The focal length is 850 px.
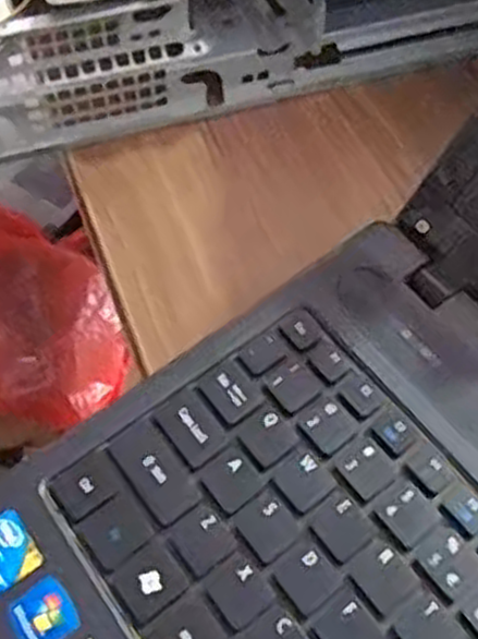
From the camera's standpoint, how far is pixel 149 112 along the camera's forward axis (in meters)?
0.397

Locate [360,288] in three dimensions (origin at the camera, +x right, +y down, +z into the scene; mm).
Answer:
(47, -13, 331)

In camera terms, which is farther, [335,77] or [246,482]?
[335,77]

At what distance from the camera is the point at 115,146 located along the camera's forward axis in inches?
15.78

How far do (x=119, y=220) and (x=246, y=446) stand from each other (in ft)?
0.540

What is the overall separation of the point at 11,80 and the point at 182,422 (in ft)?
0.585

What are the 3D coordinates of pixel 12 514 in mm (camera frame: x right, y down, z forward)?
(-73, 62, 285)

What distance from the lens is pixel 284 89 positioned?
41.0 centimetres

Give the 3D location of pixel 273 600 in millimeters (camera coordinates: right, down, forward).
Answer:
(10, 85, 277)

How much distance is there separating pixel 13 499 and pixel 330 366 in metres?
0.118

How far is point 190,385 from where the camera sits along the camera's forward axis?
1.011ft

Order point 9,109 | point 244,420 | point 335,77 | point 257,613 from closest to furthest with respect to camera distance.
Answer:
point 257,613
point 244,420
point 9,109
point 335,77

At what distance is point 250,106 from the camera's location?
41.1cm

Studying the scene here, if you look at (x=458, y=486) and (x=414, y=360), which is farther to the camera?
(x=414, y=360)

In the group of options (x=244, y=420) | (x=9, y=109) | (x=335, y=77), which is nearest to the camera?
(x=244, y=420)

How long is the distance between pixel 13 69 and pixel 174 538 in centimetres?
21.5

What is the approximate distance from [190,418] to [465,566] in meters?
0.100

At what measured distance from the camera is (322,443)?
30.0cm

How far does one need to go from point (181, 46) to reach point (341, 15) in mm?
78

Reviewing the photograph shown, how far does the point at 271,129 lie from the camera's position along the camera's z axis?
423mm

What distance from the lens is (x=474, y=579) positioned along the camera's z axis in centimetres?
27.8

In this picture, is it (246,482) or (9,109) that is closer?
(246,482)

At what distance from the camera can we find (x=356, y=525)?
28.7 cm
